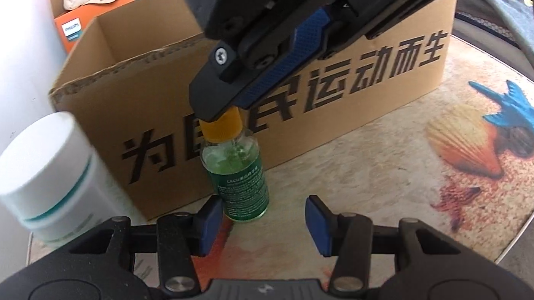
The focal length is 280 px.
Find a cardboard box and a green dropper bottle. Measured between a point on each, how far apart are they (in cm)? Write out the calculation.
Cardboard box: at (123, 82), depth ≈ 12.4 cm
Green dropper bottle: at (231, 152), depth ≈ 13.4 cm
Offset across the image ≈ 6.2 cm
Depth offset = 13.4 - 12.4 = 1.0 cm
Distance = √(offset across the image² + depth offset²) = √(6.2² + 1.0²) = 6.3 cm
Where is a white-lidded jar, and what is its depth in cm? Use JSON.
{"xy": [51, 178], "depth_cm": 8.2}
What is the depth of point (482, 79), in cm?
25.8
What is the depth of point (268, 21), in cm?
6.9
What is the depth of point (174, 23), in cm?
31.1
